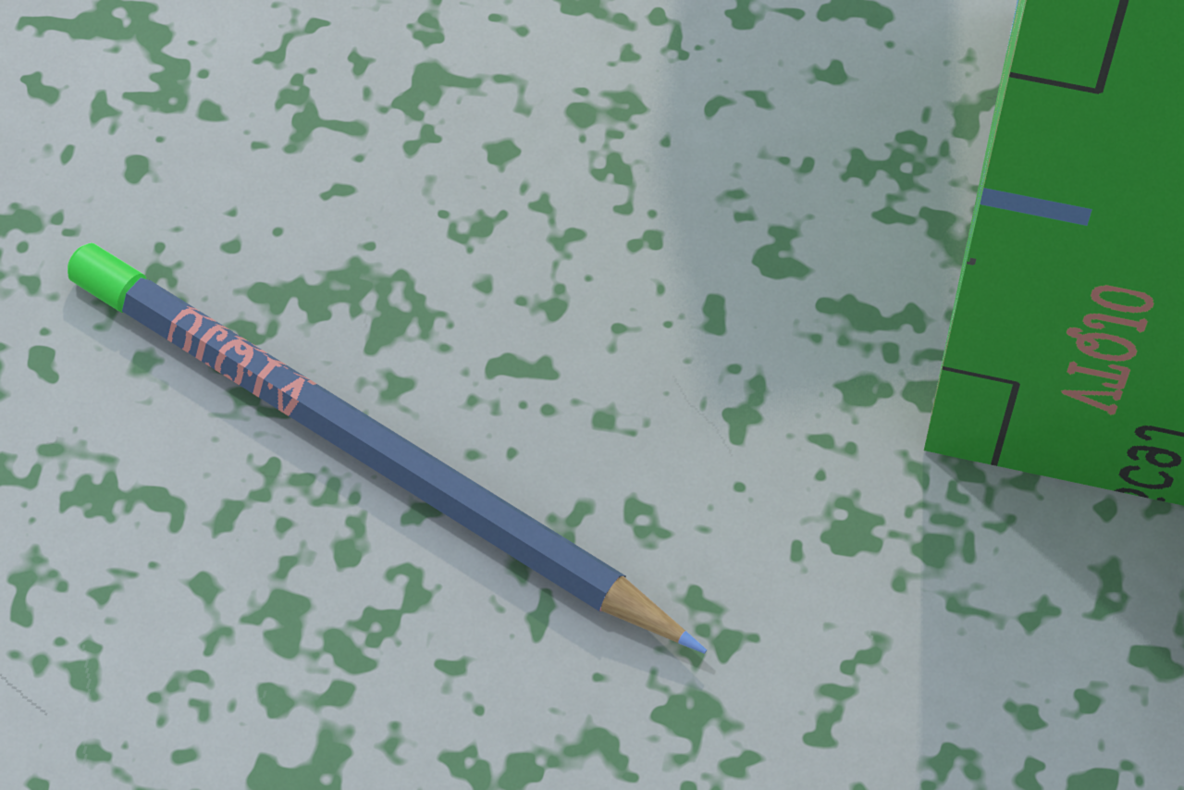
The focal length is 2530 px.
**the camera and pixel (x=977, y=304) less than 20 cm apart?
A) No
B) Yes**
A) No

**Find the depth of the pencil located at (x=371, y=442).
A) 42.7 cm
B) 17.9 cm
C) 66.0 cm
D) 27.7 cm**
A) 42.7 cm

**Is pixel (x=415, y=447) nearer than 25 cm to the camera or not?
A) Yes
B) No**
B) No

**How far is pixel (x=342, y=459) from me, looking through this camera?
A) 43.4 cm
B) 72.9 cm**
A) 43.4 cm

